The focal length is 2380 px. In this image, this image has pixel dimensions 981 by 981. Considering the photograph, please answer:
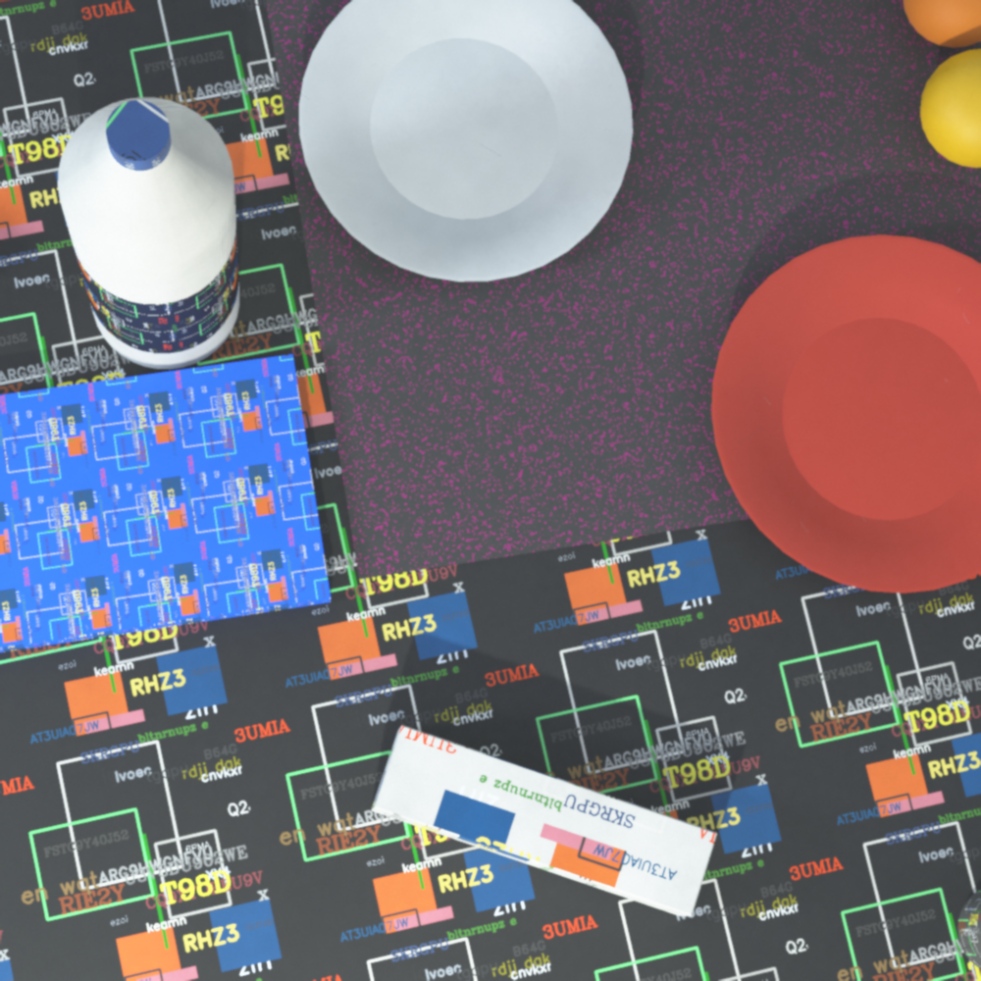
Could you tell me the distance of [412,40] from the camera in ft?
4.79

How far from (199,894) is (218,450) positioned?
0.26 m

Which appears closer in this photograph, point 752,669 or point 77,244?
point 77,244

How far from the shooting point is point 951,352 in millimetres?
1460

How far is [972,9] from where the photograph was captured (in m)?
1.45

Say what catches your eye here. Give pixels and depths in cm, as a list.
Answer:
- bottle (154, 230): 117.2 cm
- box (544, 821): 135.2 cm

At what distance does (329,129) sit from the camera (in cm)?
143.8

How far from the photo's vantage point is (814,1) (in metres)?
1.50

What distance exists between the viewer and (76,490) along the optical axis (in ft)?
4.55

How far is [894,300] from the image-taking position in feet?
4.79

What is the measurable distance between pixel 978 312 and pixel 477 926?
481 mm

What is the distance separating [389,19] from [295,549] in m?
0.33

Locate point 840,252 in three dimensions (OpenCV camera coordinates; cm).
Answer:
(21.3, -14.5, 144.6)

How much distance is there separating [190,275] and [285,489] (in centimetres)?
20.2

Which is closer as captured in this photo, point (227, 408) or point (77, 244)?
point (77, 244)

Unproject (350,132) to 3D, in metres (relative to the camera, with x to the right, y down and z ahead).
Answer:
(-0.085, -0.217, 1.444)

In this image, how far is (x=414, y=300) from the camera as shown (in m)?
1.44
